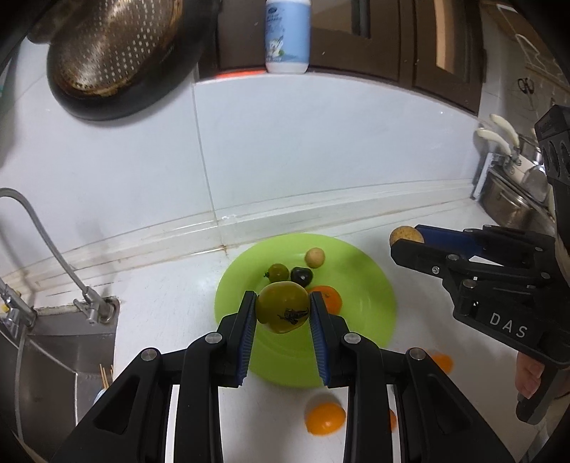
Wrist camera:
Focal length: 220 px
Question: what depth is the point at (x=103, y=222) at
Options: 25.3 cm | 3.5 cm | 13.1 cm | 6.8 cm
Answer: 25.3 cm

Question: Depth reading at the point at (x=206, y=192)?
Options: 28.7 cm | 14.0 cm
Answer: 28.7 cm

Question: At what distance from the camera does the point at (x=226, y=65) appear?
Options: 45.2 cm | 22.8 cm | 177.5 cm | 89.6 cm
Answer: 22.8 cm

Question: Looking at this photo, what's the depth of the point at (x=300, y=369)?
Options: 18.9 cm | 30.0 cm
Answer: 18.9 cm

